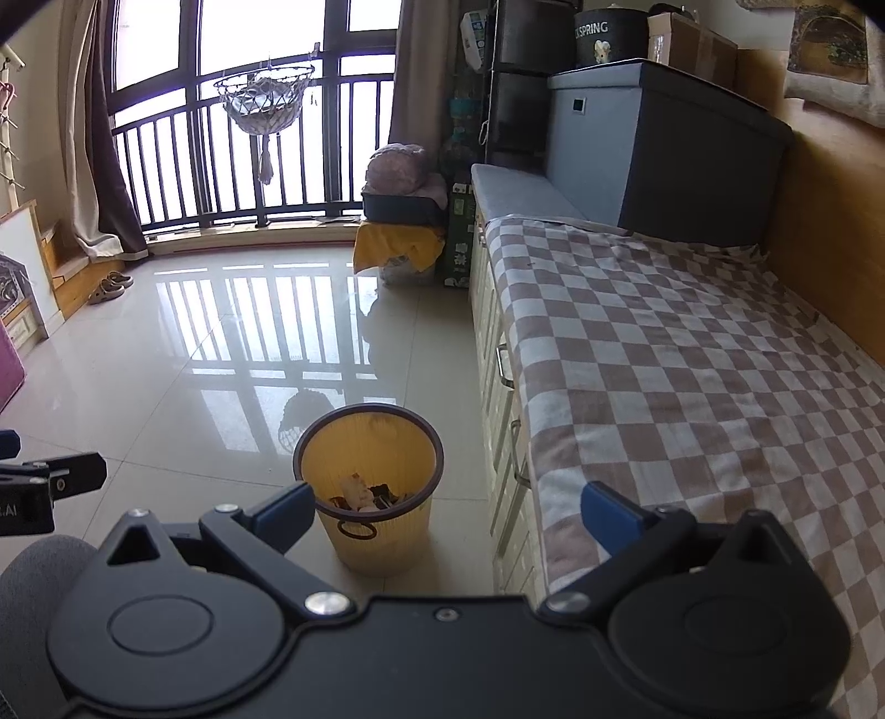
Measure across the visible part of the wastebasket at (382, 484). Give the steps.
True span ≈ 31.0 cm
Edges: (340, 408), (420, 554)
Span in the image = √((420 - 340)² + (554 - 408)²) = 166 px
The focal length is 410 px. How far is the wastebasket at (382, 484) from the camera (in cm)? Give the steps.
Depth = focal length · true span / span in the image = 410 · 31.0 / 166 = 76.6 cm
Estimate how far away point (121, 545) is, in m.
0.06
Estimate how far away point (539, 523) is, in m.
0.27
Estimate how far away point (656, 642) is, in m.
0.04
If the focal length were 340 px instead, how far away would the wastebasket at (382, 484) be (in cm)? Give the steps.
Depth = focal length · true span / span in the image = 340 · 31.0 / 166 = 63.5 cm
